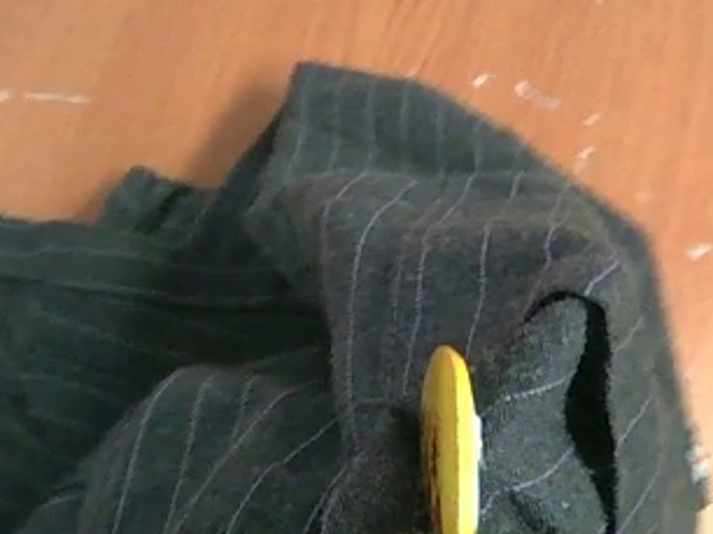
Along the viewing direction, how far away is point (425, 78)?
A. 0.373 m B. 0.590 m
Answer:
A.
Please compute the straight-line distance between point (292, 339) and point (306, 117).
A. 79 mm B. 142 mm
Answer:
A.
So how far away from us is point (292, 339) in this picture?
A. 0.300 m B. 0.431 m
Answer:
A.
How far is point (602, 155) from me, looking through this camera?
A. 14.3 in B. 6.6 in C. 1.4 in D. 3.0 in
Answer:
A.
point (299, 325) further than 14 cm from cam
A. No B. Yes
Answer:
B.
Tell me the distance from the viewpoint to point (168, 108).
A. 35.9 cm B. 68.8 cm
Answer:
A.
